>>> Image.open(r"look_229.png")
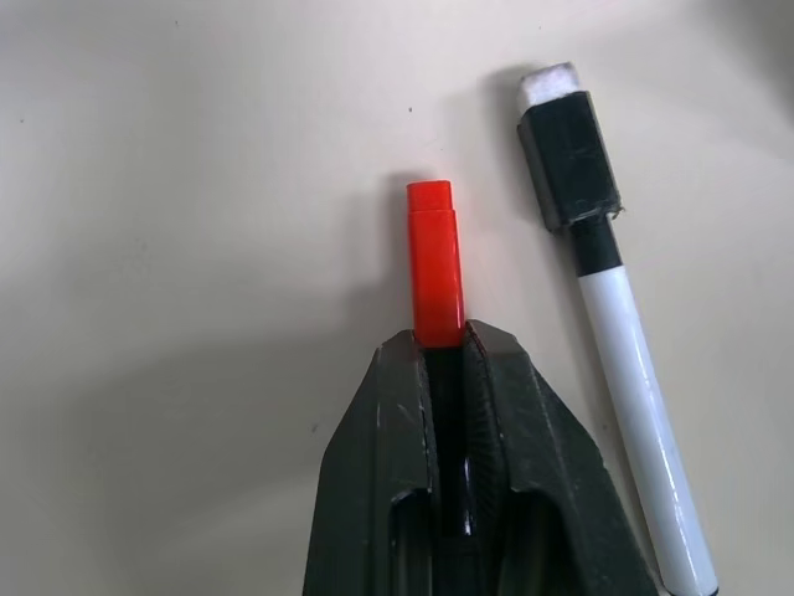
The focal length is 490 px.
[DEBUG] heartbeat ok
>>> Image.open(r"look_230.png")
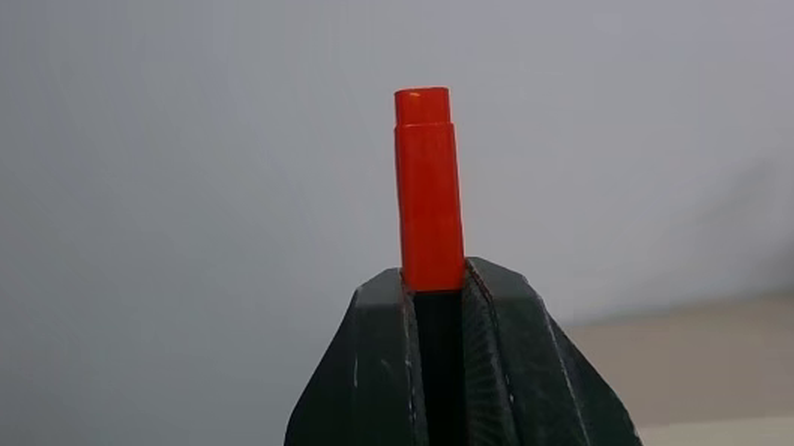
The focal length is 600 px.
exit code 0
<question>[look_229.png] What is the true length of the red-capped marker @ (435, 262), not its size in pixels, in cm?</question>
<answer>3.4 centimetres end to end.</answer>
